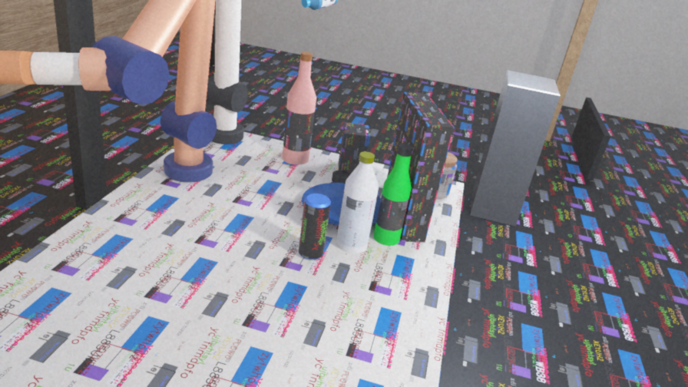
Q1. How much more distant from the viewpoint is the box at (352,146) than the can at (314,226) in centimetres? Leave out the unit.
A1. 37

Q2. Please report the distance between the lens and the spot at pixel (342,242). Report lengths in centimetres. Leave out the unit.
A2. 118

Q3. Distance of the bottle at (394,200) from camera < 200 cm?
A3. yes

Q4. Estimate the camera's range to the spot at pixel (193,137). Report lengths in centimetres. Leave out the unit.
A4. 130

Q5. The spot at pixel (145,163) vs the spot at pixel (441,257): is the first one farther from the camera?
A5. yes

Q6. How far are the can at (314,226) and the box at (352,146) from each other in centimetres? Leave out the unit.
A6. 42

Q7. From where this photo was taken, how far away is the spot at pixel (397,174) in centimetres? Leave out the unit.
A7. 116

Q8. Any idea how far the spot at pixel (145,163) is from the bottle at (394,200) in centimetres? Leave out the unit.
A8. 194

